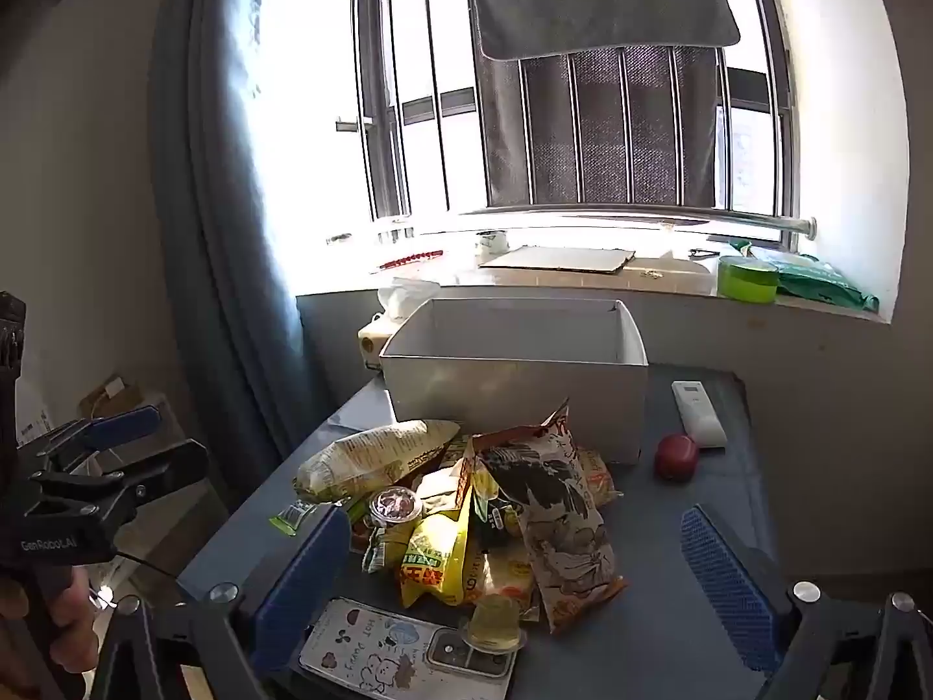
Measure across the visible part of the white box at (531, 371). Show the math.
Physical size ≈ 27.8 cm
Edge pixels: (381, 356), (645, 384)
Size in pixels = √((645 − 381)² + (384 − 356)²) = 265 px
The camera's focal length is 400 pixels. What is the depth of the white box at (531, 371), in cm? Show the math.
Depth = focal length × physical size ÷ size in pixels = 400 × 27.8 ÷ 265 = 42.0 cm
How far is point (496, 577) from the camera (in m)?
0.283
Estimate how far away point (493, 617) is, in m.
0.251
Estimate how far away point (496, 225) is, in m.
1.017
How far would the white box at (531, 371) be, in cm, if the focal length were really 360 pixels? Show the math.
Depth = focal length × physical size ÷ size in pixels = 360 × 27.8 ÷ 265 = 37.8 cm
